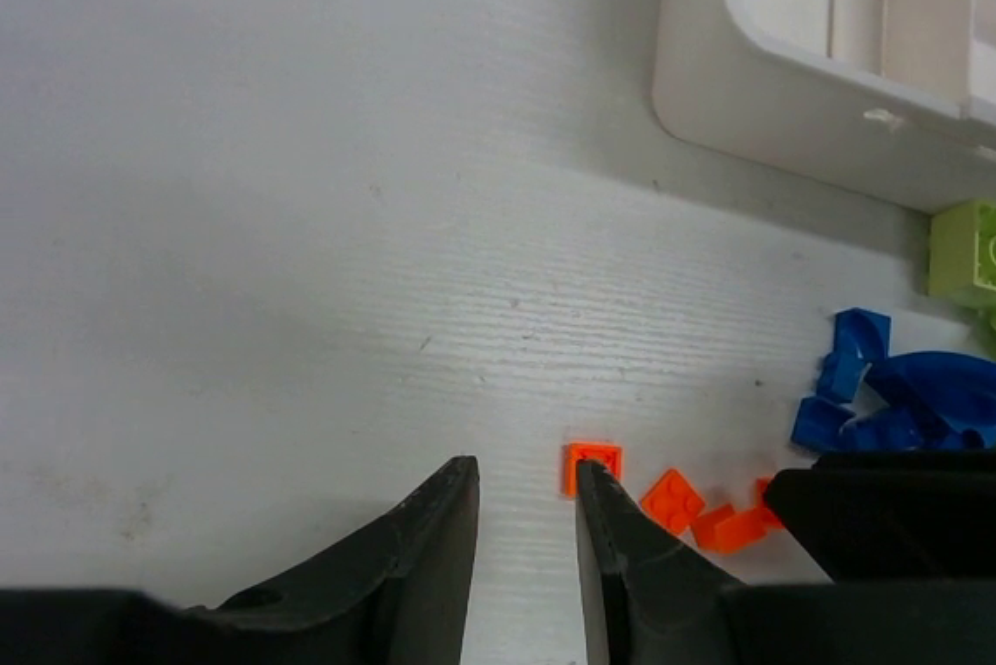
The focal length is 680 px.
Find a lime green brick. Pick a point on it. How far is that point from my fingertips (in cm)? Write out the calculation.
Where the fingertips would meet: at (535, 473), depth ≈ 14.9 cm
Lime green brick: at (982, 241), depth ≈ 24.1 cm
Ahead = object depth - fingertip depth = 24.1 - 14.9 = 9.2 cm
Right of the fingertips ≈ 15.6 cm
Down from the fingertips ≈ -7.2 cm
Straight-line distance = sqrt(ahead^2 + right^2 + down^2) = sqrt(9.2^2 + 15.6^2 + (-7.2)^2) = 19.5 cm
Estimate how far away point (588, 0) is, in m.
0.22
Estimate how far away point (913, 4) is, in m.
0.24
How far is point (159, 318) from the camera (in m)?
0.17
